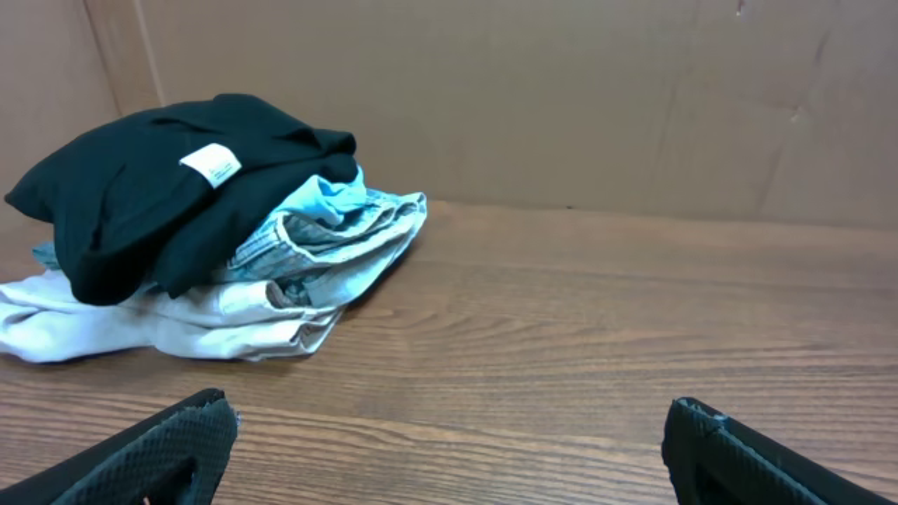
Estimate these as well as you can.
Q1. Tell me the width of the small white neck label located at 211,160 in the real world. (Unit: centimetres) Number only.
A1. 2.8

